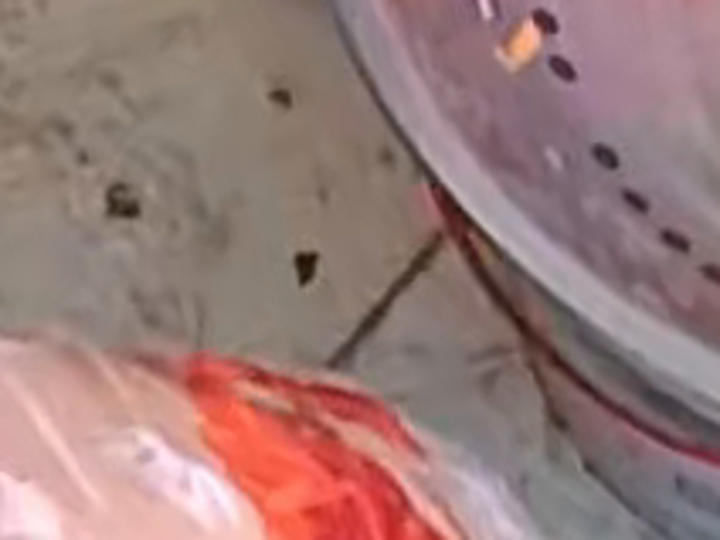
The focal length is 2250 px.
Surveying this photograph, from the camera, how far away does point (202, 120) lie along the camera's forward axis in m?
0.822

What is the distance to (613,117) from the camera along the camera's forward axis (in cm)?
52.6

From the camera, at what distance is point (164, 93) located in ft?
2.710

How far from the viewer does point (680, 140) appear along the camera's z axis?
0.527 m

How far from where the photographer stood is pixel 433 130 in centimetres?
45.1

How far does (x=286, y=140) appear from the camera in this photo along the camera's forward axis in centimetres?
81.6

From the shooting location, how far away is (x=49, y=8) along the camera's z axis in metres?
0.837

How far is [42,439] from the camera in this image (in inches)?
11.01

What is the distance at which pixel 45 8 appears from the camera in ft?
2.745
